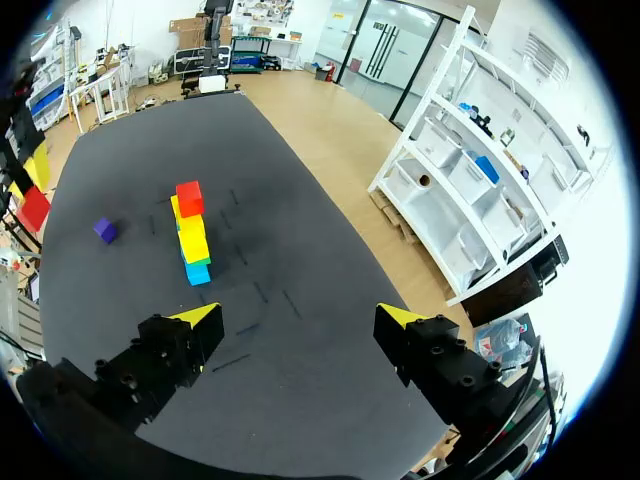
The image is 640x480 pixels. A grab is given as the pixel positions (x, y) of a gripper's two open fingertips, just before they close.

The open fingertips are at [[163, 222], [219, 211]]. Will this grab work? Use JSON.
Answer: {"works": true}

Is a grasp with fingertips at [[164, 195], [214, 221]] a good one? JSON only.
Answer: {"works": true}

